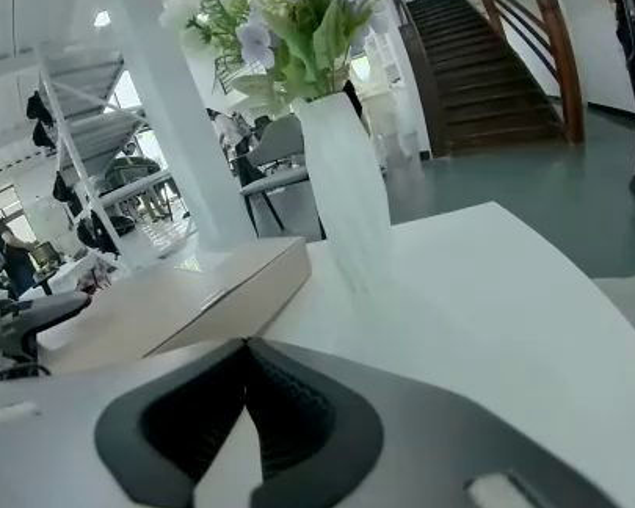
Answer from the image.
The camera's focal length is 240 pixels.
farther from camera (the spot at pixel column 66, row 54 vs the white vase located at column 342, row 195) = spot at pixel column 66, row 54
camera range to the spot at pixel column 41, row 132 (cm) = 75.9
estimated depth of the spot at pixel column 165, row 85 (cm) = 80.5
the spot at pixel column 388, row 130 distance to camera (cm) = 242.0
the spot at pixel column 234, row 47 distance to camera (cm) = 16.9
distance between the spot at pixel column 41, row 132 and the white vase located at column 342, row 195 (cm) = 203.6
